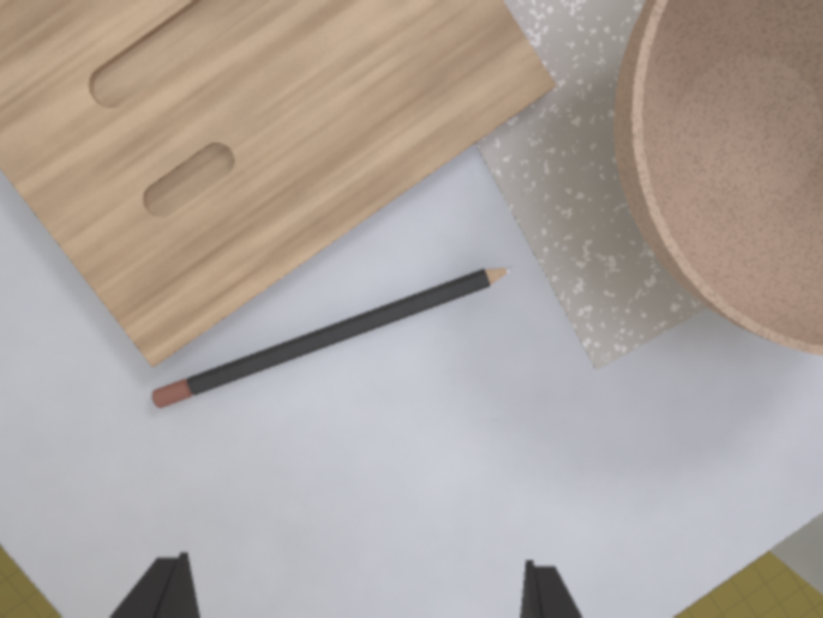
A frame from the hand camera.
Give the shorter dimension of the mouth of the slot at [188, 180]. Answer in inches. 0.5
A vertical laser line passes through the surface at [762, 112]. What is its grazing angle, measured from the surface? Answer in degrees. 90
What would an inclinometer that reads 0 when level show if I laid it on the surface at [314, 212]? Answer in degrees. 0
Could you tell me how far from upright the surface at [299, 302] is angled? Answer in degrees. 90
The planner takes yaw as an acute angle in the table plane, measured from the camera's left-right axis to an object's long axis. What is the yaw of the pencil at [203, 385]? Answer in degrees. 20
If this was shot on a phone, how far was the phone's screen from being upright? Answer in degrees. 82
